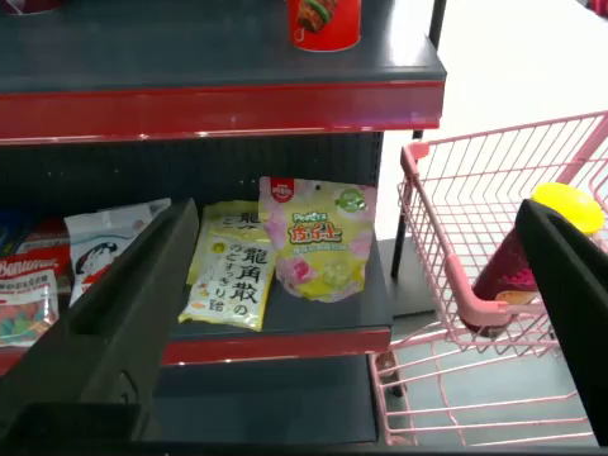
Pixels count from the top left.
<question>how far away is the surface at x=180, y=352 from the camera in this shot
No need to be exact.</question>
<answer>66cm.</answer>
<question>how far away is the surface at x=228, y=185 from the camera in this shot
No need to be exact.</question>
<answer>80cm.</answer>
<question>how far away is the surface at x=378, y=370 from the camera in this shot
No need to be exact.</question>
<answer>103cm.</answer>
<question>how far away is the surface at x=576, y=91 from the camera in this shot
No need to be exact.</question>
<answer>232cm.</answer>
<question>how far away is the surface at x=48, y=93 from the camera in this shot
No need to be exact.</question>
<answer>34cm.</answer>
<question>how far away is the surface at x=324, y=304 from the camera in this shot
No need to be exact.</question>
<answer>68cm.</answer>
